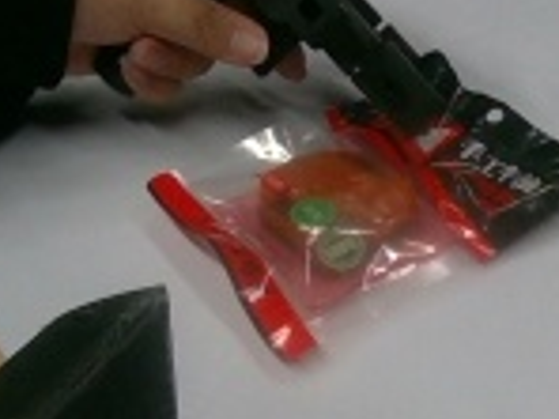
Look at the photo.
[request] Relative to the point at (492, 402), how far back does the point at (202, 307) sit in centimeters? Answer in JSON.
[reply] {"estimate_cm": 5.5}
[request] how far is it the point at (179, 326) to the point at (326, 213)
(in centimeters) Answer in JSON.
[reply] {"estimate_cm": 7.0}
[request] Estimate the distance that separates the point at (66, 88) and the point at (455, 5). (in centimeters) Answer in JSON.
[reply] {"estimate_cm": 22.8}
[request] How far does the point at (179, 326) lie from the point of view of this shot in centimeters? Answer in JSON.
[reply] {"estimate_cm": 31.6}
